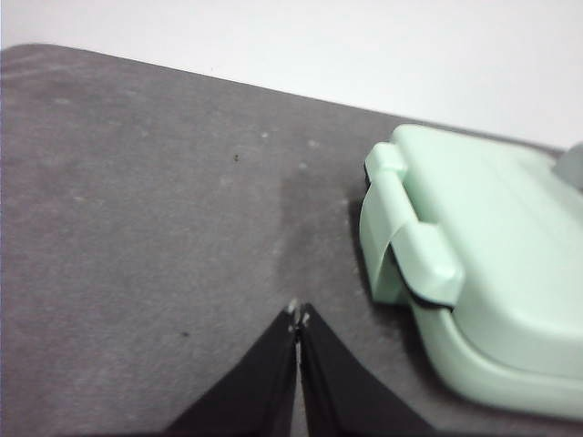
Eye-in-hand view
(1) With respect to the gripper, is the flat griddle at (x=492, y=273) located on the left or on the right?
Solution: right
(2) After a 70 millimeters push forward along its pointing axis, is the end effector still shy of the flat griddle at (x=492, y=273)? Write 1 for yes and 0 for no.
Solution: 1
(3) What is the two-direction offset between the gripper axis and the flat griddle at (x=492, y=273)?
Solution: 104 millimeters to the right and 36 millimeters down
